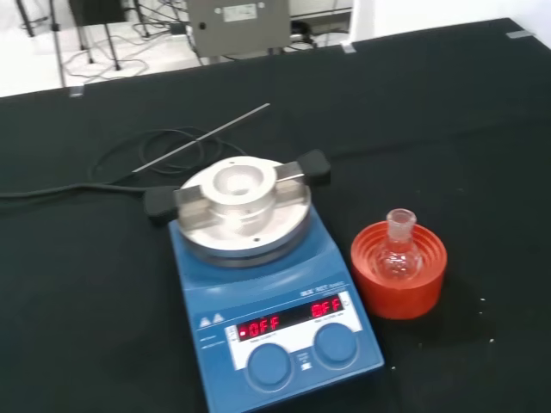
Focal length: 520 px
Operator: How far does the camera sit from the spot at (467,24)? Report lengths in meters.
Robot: 1.025 m.
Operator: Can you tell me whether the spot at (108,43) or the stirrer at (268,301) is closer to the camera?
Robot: The stirrer at (268,301).
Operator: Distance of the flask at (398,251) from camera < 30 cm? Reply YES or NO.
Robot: NO.
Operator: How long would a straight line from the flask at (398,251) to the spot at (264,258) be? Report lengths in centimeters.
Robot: 13.3 cm.
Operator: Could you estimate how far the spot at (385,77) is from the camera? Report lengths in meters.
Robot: 0.897 m.
